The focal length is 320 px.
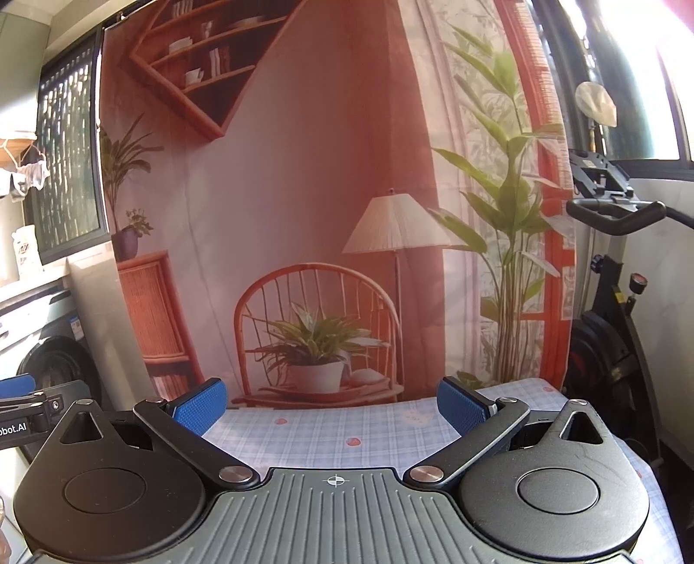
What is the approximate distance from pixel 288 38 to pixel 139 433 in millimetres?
825

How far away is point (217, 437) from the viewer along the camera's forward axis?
65.1 centimetres

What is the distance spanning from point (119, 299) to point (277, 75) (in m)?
1.139

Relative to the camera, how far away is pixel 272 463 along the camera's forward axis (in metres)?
0.557

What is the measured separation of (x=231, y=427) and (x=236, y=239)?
438mm

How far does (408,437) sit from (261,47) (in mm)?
922

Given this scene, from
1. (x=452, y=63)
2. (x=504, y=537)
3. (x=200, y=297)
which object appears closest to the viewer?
(x=504, y=537)

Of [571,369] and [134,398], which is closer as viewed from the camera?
[571,369]

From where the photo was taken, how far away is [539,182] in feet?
2.074

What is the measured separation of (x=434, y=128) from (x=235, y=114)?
0.454 metres

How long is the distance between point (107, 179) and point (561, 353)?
4.484 ft

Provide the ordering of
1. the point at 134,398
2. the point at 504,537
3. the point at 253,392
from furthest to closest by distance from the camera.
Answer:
the point at 134,398
the point at 253,392
the point at 504,537

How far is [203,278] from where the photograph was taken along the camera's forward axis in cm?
76.0

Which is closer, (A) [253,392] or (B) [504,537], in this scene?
(B) [504,537]

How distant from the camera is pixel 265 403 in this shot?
0.858m

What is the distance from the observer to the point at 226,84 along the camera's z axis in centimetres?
61.3

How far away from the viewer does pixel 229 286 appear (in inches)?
30.01

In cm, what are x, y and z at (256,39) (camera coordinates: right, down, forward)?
(-18.4, -63.2, 57.1)

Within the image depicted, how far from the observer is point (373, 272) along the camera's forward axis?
73.0 cm

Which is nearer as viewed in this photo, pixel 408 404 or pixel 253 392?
pixel 408 404

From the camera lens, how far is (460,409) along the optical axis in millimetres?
105

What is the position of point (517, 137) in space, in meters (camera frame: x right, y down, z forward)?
(0.438, -0.392, 0.605)

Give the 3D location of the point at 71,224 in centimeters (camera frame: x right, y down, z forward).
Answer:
(-151.1, -45.1, 138.4)
